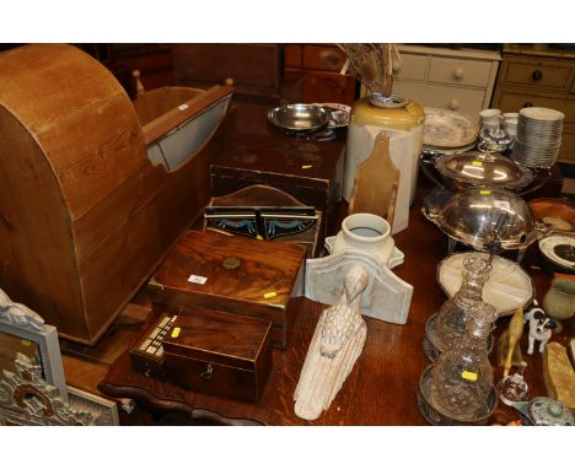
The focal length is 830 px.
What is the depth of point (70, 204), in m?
1.995
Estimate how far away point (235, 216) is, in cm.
235.0
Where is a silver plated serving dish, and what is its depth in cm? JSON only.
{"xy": [488, 220], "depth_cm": 226.1}
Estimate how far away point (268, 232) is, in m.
2.341
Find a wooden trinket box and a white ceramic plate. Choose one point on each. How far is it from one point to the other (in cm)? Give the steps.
Wooden trinket box: at (232, 278), depth ≈ 204.4 cm
White ceramic plate: at (498, 282), depth ≈ 221.5 cm
Gap in the image plane ≈ 69.9 cm
Depth gap = 221.5 - 204.4 = 17.1 cm
Straight-line distance = √(gap in the image plane² + depth gap²) = √(69.9² + 17.1²) = 72.0 cm
